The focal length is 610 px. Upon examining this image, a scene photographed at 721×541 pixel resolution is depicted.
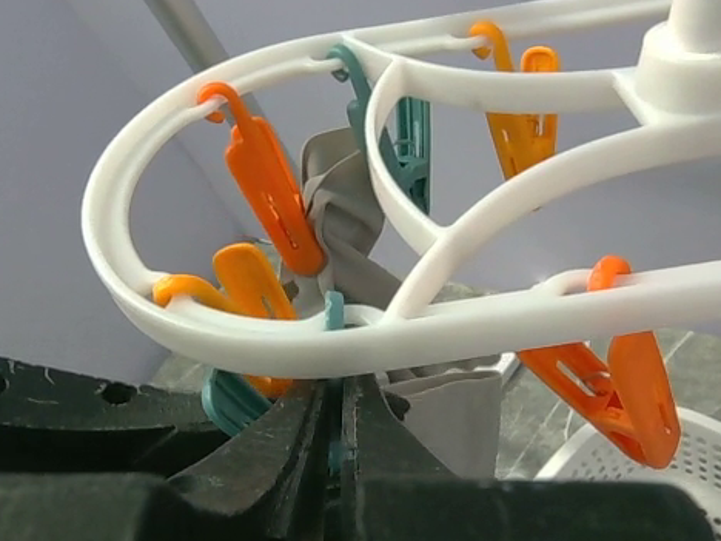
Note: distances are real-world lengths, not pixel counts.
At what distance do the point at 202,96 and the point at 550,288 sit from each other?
0.396 feet

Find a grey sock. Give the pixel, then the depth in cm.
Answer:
(356, 230), 19.0 cm

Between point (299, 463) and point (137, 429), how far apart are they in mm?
84

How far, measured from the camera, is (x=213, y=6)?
1.994 ft

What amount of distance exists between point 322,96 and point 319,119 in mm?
41

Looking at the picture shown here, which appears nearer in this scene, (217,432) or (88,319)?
(217,432)

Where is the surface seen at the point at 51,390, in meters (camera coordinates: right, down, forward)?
(-0.084, 0.033, 0.163)

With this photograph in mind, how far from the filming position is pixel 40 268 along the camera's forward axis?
0.750 metres

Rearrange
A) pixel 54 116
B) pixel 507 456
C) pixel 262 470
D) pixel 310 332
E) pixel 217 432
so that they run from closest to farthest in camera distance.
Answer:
pixel 262 470 → pixel 310 332 → pixel 217 432 → pixel 507 456 → pixel 54 116

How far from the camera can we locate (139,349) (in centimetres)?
86.8

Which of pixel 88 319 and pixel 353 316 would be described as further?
pixel 88 319

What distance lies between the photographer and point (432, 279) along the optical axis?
125mm

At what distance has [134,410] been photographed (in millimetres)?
165

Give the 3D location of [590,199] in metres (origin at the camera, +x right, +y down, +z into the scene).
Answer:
(0.203, -0.062, 0.536)

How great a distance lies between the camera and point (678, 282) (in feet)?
0.368

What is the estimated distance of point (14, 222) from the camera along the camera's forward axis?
719 millimetres

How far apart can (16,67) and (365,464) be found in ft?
2.549

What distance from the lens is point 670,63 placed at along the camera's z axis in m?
0.129

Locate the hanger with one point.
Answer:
(695,76)
